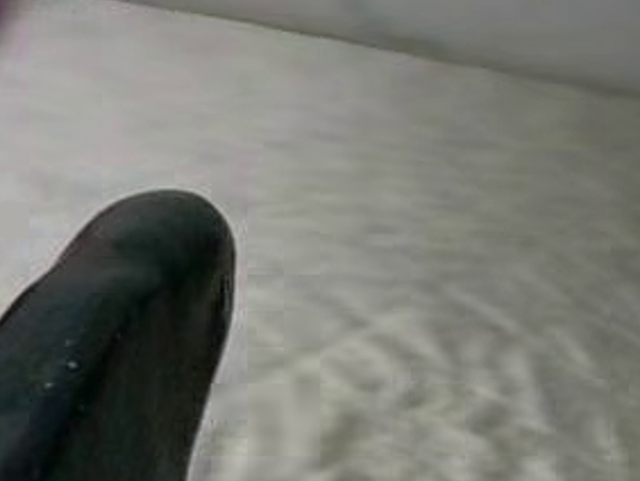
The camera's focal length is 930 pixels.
[request] What's the distance from my viewpoint to the surface at 155,128? Report lengths in centimetres.
[reply] 104.4
[request] How far is it from the surface at 98,393 over to the surface at 155,128? Report lengths in centimetres.
[reply] 99.4
[request] how much further back is the surface at 409,461 compared to the surface at 184,307
Report lengths in centimetres.
[reply] 57.2
[request] How far is the surface at 98,393 from where the picture was taken? Report lengths in centimetres.
[reply] 7.2
[request] How much distance separates the camera from the surface at 432,266? Report lengths in centimetres.
[reply] 88.7
[request] How far is the surface at 432,266 to the surface at 409,461? Report lengths in centimetres.
[reply] 26.5
